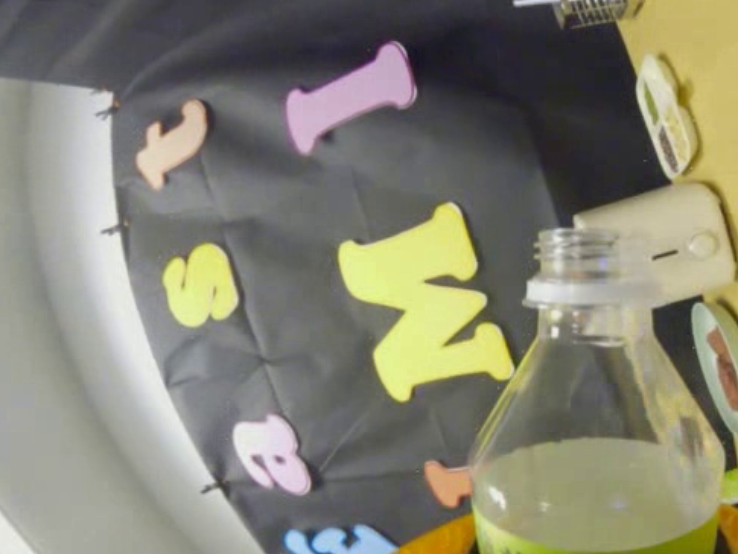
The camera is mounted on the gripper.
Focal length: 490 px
The bottle at (594,512) appears at a camera distance of 7.9 cm.
The image puts the surface at (288,484) at a depth of 110.7 cm.
From where the picture was taken, the surface at (598,407) is about 8.9 cm away.
Seen from the camera, of the surface at (227,387) and the surface at (617,504) the further one is the surface at (227,387).
